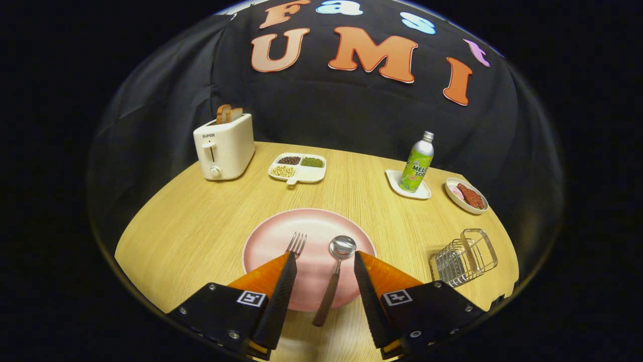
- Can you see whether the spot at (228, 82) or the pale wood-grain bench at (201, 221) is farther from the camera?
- The spot at (228, 82)
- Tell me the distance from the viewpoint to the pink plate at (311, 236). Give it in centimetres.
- 27.1 centimetres
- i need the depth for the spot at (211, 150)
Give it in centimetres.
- 31.0 centimetres
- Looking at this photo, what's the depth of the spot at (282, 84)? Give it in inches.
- 22.7 inches
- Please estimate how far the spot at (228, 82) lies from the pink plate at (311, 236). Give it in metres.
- 0.918 metres
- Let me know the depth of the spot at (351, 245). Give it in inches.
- 9.8 inches
